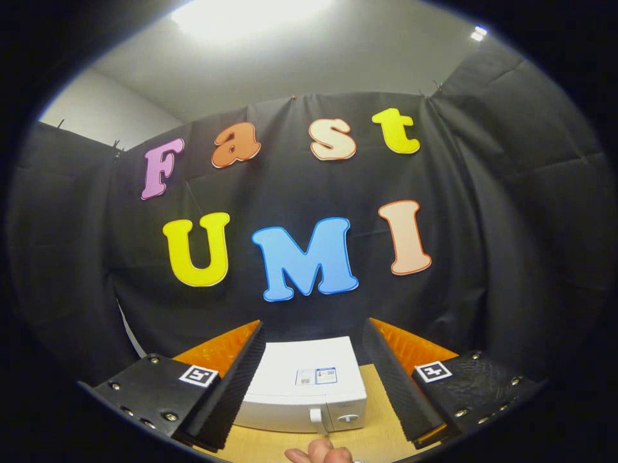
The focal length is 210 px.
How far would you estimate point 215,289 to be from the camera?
695 millimetres

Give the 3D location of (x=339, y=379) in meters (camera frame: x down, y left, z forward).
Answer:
(0.344, -0.060, 0.324)

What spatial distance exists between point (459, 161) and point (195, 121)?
1.217 m

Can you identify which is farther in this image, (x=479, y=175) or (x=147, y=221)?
(x=147, y=221)

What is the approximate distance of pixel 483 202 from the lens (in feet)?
1.868

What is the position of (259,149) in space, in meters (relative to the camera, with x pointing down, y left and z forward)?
(-0.370, 0.196, 0.755)

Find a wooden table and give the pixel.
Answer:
(376, 437)

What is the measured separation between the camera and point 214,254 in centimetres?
70.9

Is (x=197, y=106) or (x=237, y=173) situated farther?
(x=197, y=106)

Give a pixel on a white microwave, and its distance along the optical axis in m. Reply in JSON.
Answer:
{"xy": [308, 386], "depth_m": 0.310}

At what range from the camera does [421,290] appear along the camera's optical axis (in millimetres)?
675

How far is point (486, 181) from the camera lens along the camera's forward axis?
549 millimetres

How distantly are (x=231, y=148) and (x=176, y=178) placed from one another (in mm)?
279

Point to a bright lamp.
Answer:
(244, 16)

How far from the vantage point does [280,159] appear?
74.4 cm

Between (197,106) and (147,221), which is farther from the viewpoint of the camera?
(197,106)

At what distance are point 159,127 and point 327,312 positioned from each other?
2463 millimetres

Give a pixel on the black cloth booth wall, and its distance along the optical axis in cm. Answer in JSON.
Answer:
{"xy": [308, 193], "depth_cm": 72.8}

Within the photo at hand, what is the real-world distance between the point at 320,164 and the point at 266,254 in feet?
1.377

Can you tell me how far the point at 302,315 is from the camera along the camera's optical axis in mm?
683

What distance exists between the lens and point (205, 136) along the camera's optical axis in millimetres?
777
